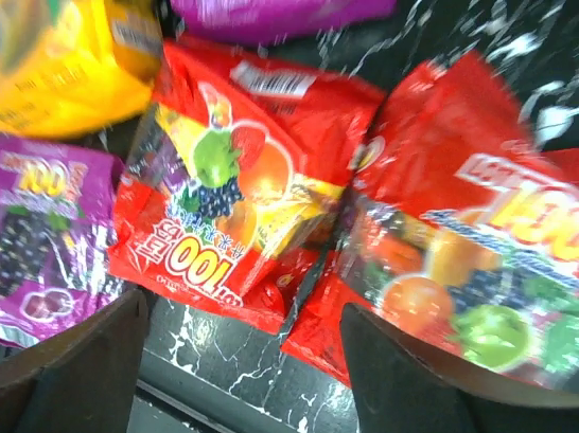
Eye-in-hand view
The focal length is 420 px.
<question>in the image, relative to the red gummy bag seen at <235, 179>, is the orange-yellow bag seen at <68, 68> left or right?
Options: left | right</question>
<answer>left</answer>
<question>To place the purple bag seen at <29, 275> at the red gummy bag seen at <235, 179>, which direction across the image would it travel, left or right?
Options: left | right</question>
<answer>right</answer>
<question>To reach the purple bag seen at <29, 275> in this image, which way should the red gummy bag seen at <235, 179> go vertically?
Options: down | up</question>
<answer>down</answer>
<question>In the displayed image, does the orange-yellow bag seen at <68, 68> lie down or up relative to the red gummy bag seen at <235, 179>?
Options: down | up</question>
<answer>up</answer>
